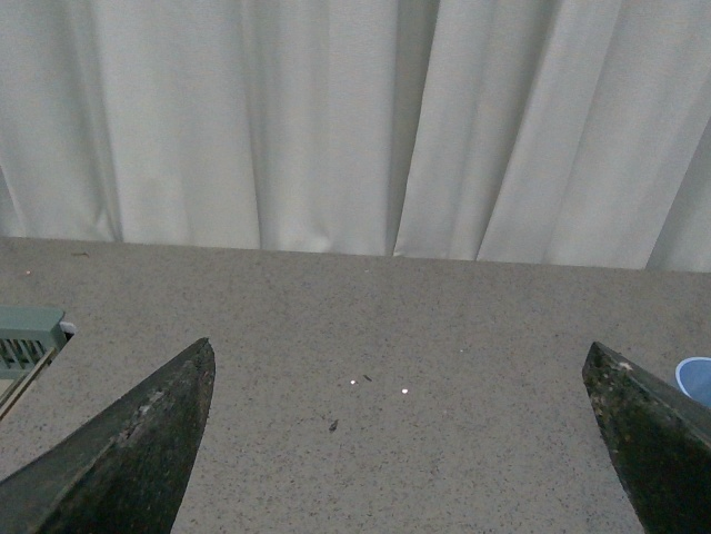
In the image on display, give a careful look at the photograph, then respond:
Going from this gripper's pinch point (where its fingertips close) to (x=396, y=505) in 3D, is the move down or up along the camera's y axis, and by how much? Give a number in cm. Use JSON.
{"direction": "down", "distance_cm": 16.8}

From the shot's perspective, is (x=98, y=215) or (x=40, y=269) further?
(x=98, y=215)

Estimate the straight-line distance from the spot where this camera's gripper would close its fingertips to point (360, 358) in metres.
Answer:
0.392

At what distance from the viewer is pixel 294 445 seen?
393 mm

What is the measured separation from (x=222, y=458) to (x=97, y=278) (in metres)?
0.340

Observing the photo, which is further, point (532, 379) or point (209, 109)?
point (209, 109)

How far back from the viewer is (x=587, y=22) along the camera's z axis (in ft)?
1.603

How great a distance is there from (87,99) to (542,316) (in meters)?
0.648

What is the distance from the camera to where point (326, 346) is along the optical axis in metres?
0.500

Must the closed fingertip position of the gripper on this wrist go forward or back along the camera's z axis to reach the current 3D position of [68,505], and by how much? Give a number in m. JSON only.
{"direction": "back", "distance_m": 0.045}

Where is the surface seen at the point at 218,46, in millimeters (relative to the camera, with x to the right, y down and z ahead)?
(-158, -263, 510)

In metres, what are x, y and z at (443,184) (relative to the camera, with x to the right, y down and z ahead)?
(0.121, -0.122, 0.605)

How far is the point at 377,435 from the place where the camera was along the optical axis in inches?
16.03

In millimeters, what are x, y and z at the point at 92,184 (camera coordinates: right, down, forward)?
(-375, -128, 630)

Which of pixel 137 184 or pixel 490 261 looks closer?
pixel 137 184

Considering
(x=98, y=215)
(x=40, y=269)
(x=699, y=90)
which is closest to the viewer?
(x=699, y=90)

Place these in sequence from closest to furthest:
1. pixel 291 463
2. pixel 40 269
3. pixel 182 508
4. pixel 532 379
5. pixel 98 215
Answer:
pixel 182 508, pixel 291 463, pixel 532 379, pixel 40 269, pixel 98 215

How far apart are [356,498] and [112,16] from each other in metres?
0.560

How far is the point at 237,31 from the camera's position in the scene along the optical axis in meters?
0.504

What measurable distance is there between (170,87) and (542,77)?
0.445 m

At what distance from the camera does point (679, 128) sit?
0.557 m

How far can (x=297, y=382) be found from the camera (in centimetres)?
45.4

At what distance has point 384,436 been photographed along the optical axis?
406 mm

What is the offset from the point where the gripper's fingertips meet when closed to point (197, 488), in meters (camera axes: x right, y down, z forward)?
(-0.137, 0.155, 0.253)

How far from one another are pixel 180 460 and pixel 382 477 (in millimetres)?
326

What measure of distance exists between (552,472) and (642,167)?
0.433m

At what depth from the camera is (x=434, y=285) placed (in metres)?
0.613
